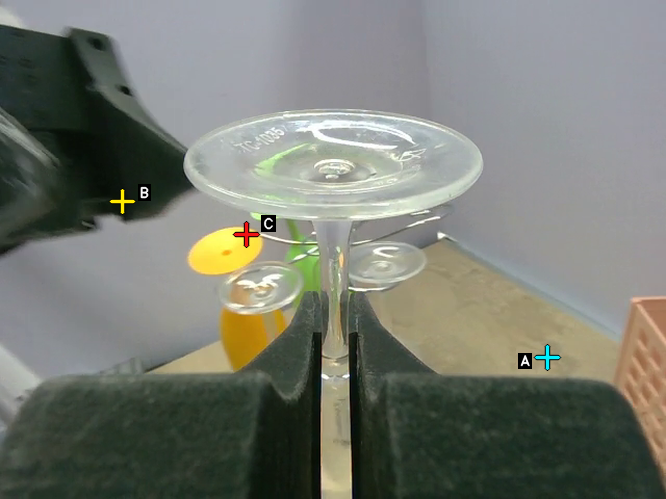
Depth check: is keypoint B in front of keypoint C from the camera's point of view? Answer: yes
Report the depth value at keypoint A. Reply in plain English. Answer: The depth is 63.9 cm.
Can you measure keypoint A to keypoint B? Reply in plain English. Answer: 64.3 cm
